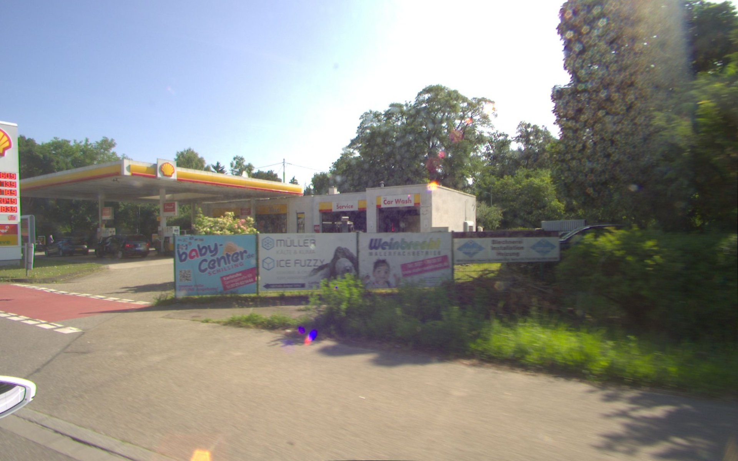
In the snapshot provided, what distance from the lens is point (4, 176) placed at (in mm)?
18806

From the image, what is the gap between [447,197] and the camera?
28.5m

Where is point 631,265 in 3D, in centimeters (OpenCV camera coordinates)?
(397, 41, 572)

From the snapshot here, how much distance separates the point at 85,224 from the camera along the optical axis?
46100 mm

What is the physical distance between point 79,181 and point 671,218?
30.9m

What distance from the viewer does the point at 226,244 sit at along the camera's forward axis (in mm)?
9211

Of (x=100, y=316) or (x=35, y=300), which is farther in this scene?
(x=35, y=300)

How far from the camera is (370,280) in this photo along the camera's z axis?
9.60 metres

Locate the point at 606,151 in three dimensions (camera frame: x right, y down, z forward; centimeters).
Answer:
(704, -245, 1119)

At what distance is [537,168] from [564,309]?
3138 inches

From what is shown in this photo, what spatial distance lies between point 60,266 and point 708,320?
24.1 m

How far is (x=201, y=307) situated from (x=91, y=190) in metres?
28.3

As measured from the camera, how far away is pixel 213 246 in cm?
918

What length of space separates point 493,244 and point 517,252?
71 centimetres

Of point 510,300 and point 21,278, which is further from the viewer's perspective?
point 21,278

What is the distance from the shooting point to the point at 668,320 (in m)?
5.21

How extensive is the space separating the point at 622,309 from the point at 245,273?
7.89m

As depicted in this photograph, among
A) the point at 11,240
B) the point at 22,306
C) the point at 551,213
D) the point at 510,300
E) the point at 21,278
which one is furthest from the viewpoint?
the point at 551,213

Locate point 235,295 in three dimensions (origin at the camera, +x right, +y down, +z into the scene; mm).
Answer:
(-3266, 1349, 9163)

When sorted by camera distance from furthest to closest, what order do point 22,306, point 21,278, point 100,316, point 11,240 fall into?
point 11,240, point 21,278, point 22,306, point 100,316

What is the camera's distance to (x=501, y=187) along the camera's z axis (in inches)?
2383

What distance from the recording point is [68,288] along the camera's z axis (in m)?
11.9

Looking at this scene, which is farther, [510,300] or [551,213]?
[551,213]
